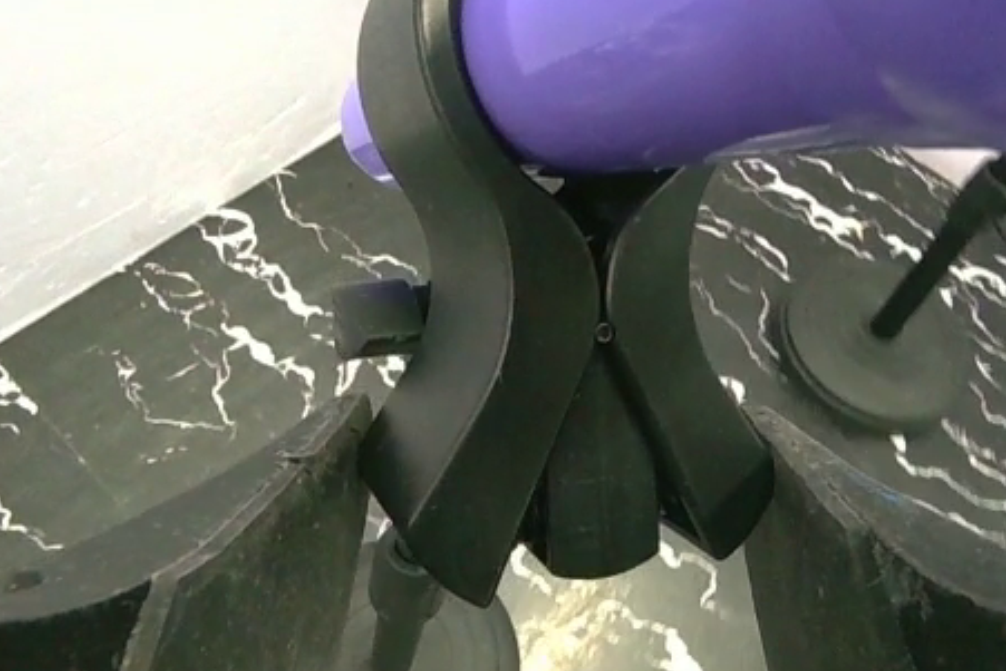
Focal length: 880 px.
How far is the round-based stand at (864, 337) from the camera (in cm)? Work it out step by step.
Real size: about 10.6 cm
Edge pixels: (799, 283), (947, 406)
Size in the image = sqrt((947 - 799)^2 + (406 - 283)^2) = 192 px
Distance from the camera = focal length * real size / size in the image = 880 * 10.6 / 192 = 48.6 cm
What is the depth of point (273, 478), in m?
0.10
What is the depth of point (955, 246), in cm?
42.2
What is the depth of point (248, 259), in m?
0.48
